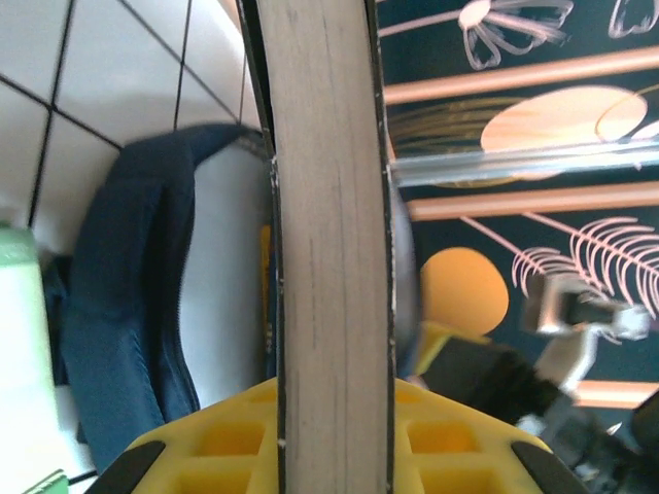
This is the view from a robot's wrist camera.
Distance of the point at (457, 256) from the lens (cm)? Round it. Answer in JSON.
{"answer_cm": 81}

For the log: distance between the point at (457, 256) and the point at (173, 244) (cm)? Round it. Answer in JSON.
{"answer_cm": 69}

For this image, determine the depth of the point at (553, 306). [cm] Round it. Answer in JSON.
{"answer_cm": 26}

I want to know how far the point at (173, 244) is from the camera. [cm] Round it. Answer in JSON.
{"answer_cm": 21}

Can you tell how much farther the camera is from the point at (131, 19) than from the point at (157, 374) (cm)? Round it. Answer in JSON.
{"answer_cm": 8}

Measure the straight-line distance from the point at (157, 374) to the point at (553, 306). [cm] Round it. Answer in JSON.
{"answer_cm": 24}

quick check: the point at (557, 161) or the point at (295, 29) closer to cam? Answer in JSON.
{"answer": "point at (295, 29)"}

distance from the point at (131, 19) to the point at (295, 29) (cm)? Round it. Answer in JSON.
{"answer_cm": 29}

